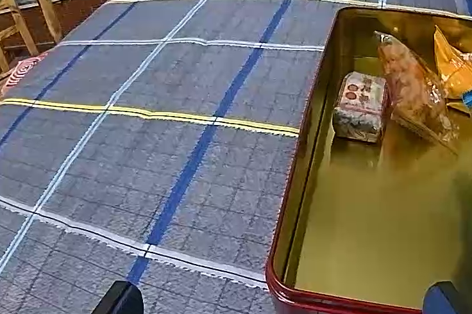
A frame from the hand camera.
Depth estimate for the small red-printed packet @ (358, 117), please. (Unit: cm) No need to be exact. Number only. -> 24
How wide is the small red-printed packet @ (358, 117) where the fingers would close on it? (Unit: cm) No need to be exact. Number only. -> 3
